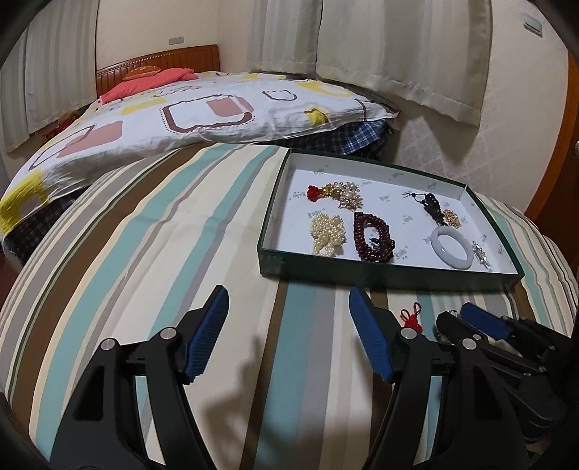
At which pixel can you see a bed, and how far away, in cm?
(187,111), 51.5 cm

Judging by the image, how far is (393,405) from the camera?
1.71 inches

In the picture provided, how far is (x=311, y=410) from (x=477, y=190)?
1.001 meters

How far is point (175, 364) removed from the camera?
0.197ft

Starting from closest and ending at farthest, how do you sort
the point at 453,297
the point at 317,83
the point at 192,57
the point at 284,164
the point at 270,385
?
the point at 270,385
the point at 453,297
the point at 284,164
the point at 317,83
the point at 192,57

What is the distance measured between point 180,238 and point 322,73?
3.920ft

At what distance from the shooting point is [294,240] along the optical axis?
230mm

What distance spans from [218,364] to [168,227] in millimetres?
165

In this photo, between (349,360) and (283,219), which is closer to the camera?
(349,360)

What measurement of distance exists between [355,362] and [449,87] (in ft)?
2.983

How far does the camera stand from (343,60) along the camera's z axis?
830 mm

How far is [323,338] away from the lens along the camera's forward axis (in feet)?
0.511

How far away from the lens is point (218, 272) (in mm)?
194

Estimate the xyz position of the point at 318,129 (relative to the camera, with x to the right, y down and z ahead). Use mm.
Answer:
(96, -337, 669)

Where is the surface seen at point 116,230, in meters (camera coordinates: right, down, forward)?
(-0.219, -0.003, 0.220)

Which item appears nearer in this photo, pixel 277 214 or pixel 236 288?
pixel 236 288

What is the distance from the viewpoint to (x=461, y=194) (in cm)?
32.3

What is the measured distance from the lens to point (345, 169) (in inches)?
13.17
